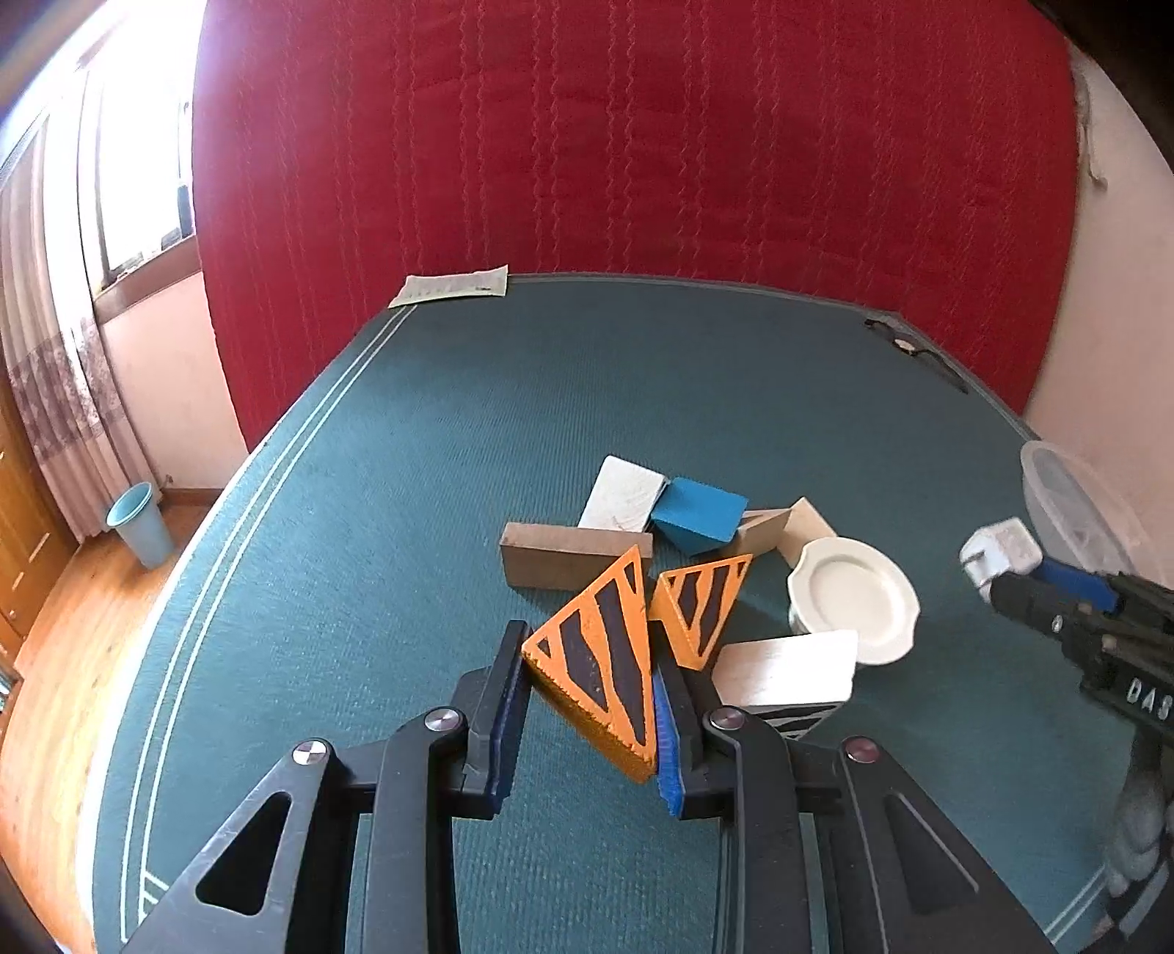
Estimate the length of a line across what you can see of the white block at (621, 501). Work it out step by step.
Real span ≈ 2.9 cm
Edges: (592, 489), (650, 513)
Apparent span = √((650 − 592)² + (513 − 489)²) = 63 px
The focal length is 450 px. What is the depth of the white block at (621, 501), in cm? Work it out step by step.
Distance = focal length × real span ÷ apparent span = 450 × 2.9 ÷ 63 = 20.7 cm
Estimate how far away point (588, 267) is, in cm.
56.7
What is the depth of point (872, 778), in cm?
5.6
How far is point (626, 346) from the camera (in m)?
0.37
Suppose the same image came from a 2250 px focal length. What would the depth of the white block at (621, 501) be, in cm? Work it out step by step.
Distance = focal length × real span ÷ apparent span = 2250 × 2.9 ÷ 63 = 103.6 cm
